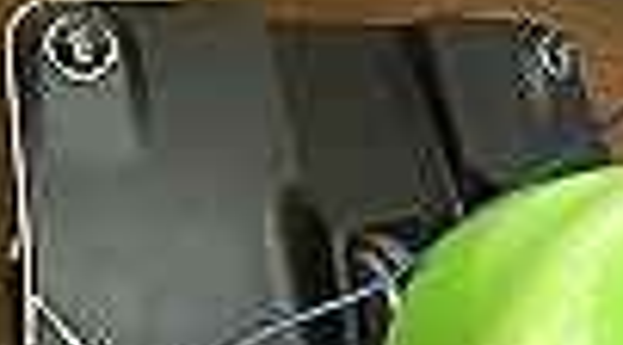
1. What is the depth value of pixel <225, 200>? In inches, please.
18.1 inches from the camera.
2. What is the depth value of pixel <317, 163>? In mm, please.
Depth: 543 millimetres.
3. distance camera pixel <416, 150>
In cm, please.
60.2 centimetres, roughly.
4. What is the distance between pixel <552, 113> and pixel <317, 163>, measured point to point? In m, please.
~0.305 metres
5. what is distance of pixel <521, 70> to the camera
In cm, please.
About 66.5 centimetres.
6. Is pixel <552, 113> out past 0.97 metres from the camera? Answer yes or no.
no
